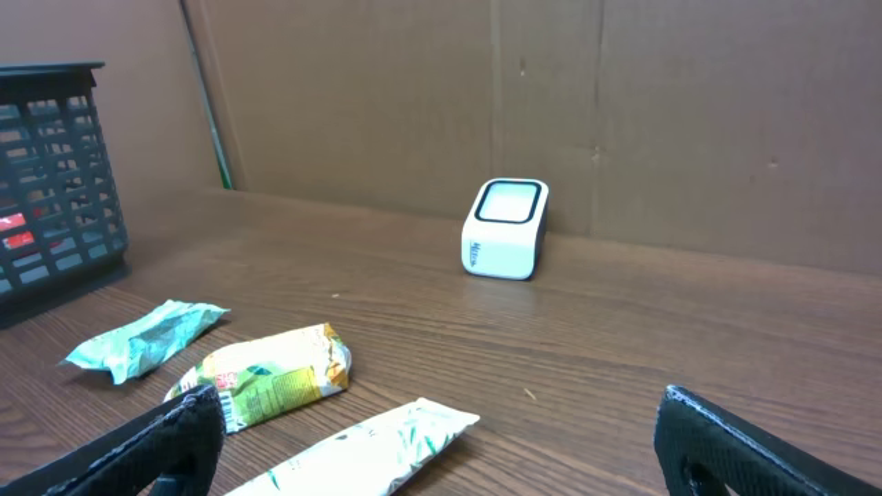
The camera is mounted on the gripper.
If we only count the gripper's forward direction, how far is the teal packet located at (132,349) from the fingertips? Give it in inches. 10.2 in
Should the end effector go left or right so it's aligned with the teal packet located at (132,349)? left
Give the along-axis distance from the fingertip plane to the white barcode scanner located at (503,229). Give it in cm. 41.2 cm
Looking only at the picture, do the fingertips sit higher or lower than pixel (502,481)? higher
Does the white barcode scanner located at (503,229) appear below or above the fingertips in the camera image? above
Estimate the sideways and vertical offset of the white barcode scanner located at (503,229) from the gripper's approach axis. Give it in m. 0.075 m to the right / 0.128 m down
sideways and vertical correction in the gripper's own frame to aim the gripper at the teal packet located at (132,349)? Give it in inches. 11.1 in to the left / 7.3 in down
